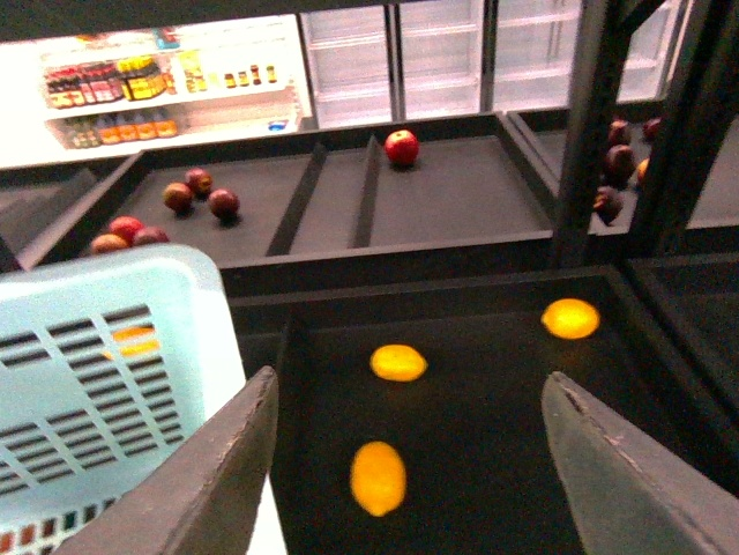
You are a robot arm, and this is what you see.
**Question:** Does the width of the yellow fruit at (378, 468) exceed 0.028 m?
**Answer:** Yes

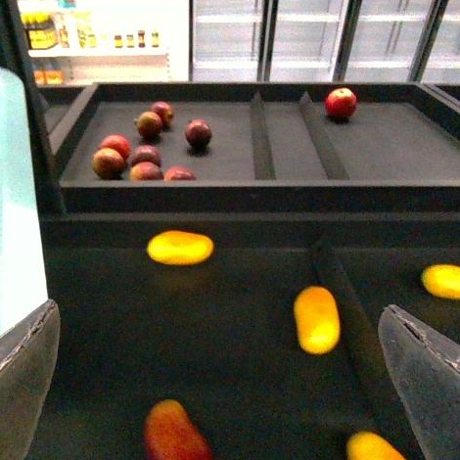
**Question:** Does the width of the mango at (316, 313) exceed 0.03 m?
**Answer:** Yes

